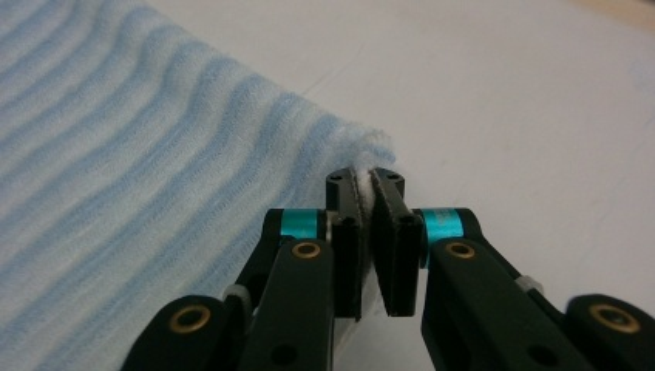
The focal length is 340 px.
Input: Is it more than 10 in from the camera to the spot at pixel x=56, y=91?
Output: no
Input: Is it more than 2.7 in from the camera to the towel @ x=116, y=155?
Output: yes
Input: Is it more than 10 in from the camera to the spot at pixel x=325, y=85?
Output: no
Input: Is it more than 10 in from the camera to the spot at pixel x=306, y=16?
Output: no
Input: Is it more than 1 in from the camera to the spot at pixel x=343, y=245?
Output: yes
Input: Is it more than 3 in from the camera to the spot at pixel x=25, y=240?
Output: yes
